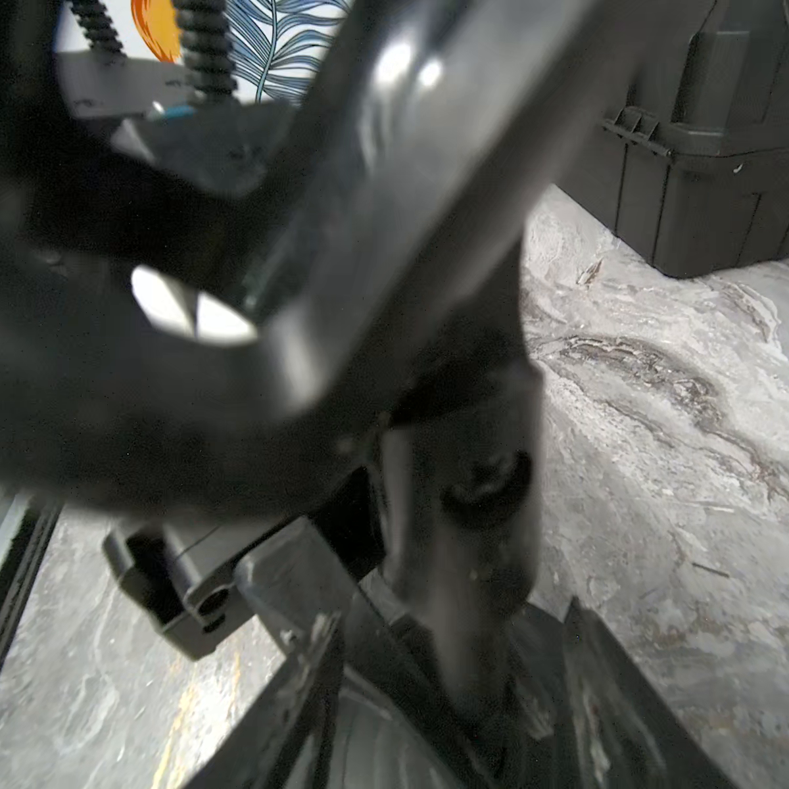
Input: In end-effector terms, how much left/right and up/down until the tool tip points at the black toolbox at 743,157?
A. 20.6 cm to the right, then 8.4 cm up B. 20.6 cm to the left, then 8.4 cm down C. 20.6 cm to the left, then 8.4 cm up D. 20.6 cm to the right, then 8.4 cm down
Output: A
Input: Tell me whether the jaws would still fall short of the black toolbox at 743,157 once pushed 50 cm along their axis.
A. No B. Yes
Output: A
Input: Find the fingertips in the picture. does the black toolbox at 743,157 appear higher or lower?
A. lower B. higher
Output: B
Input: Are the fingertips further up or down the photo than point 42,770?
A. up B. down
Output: A
